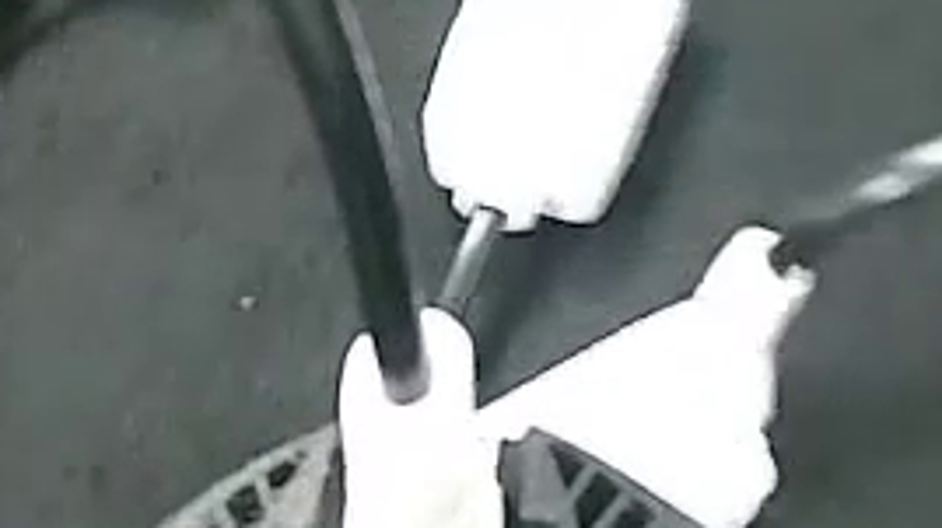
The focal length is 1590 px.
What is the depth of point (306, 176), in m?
0.257
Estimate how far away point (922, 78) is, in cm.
26.2
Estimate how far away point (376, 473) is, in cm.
11.9
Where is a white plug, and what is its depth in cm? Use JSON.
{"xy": [670, 400], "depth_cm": 20.8}
